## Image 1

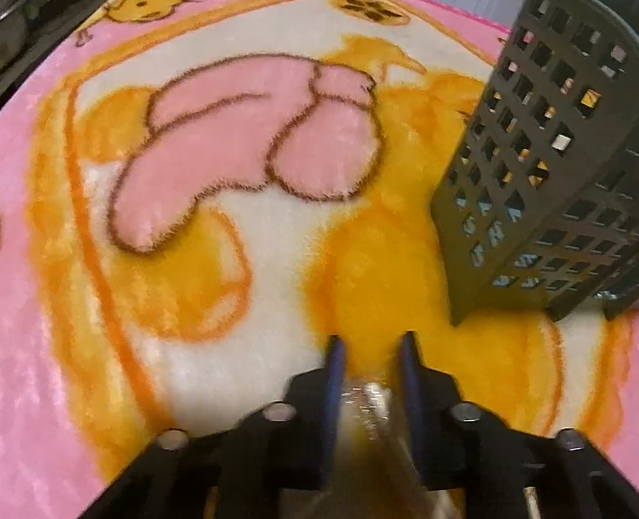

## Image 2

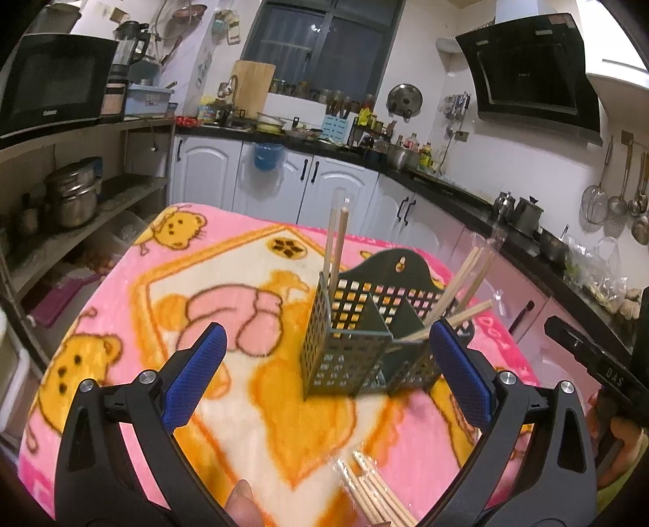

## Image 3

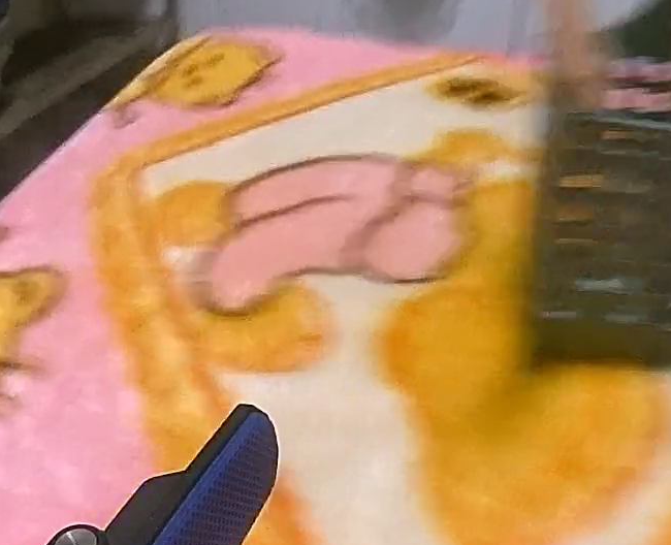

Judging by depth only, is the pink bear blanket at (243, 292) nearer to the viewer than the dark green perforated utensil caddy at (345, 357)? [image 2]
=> no
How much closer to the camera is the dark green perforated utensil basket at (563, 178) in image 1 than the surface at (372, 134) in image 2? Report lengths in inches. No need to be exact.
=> 65
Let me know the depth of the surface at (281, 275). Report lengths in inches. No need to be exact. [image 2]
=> 17
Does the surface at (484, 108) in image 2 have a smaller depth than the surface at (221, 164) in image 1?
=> no
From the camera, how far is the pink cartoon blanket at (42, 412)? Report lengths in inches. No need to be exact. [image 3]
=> 9
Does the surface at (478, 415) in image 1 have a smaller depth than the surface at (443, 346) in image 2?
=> yes
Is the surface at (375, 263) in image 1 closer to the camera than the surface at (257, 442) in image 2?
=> yes
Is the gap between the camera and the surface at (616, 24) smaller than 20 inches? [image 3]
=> yes
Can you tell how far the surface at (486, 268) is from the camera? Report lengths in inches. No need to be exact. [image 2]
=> 10
